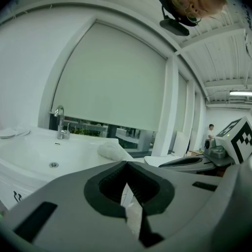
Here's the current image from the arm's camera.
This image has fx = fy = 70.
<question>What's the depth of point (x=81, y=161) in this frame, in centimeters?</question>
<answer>34.8 cm.</answer>
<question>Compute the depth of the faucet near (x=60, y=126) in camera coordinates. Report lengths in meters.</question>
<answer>0.454 m.</answer>
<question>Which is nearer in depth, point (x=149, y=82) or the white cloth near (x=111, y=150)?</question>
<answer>The white cloth near (x=111, y=150).</answer>
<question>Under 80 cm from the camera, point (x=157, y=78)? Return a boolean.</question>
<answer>False</answer>
